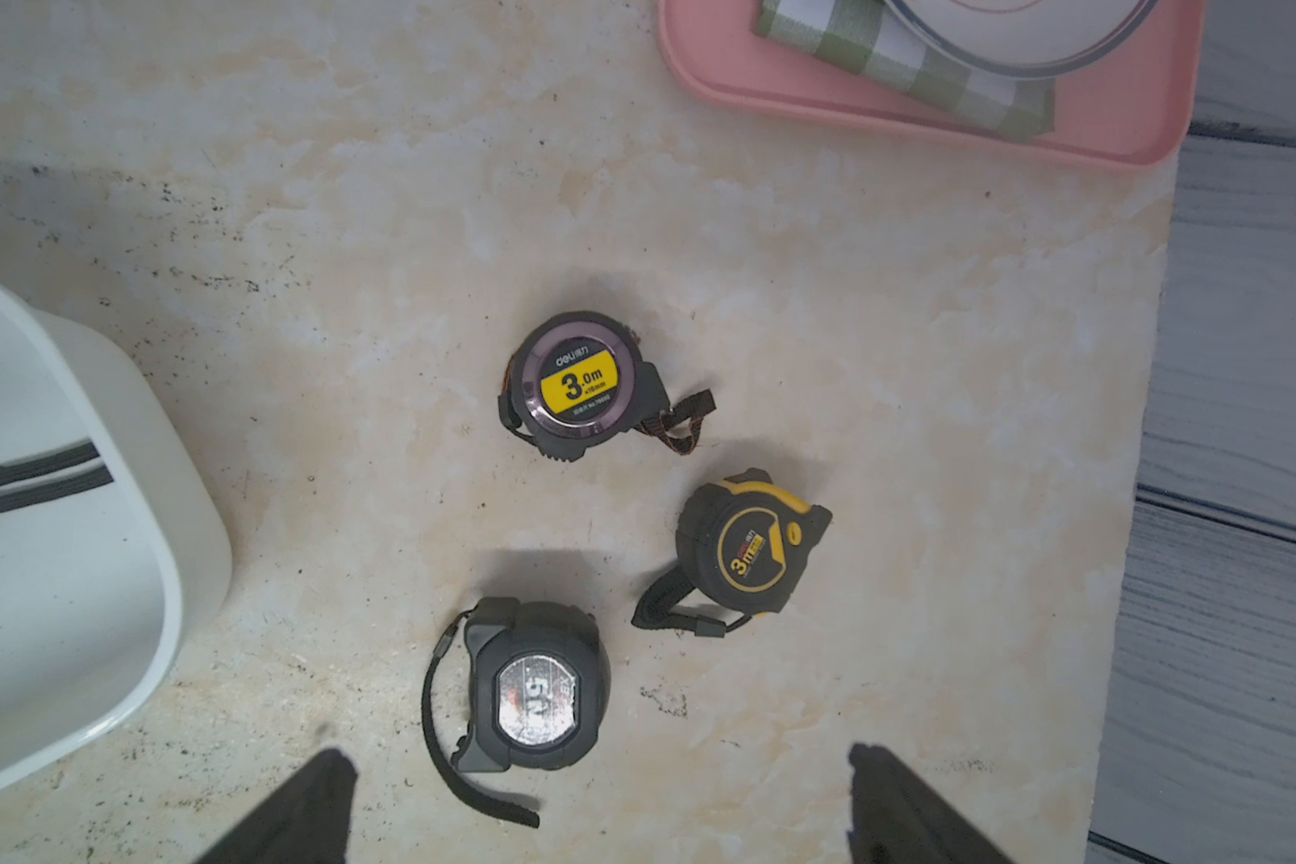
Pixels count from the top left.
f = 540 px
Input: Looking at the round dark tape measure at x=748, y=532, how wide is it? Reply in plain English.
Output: It measures about 6.1 cm.
